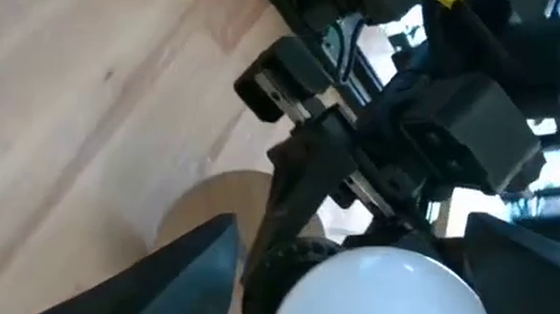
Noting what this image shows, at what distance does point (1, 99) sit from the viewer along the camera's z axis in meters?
0.294

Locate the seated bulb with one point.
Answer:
(379,313)

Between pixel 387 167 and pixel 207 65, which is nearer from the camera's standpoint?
pixel 387 167

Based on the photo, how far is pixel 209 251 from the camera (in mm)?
86

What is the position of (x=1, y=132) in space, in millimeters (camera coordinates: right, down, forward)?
(-180, -16, 291)

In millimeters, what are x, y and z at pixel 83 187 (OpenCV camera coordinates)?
(-142, 22, 321)

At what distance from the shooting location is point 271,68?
209 millimetres

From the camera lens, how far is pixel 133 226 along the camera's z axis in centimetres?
34.3

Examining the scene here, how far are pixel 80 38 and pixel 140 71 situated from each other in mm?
50

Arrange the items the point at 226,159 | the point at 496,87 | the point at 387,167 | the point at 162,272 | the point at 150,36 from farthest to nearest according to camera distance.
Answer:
the point at 226,159, the point at 150,36, the point at 387,167, the point at 496,87, the point at 162,272

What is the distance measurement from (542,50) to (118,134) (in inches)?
11.74

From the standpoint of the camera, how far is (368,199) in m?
0.234

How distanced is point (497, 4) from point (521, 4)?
6.8 cm

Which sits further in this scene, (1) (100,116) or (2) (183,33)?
(2) (183,33)

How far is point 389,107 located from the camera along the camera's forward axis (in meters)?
0.224

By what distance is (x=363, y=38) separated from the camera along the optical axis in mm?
631

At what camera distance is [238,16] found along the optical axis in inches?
18.35

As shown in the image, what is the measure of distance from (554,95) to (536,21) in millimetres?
43
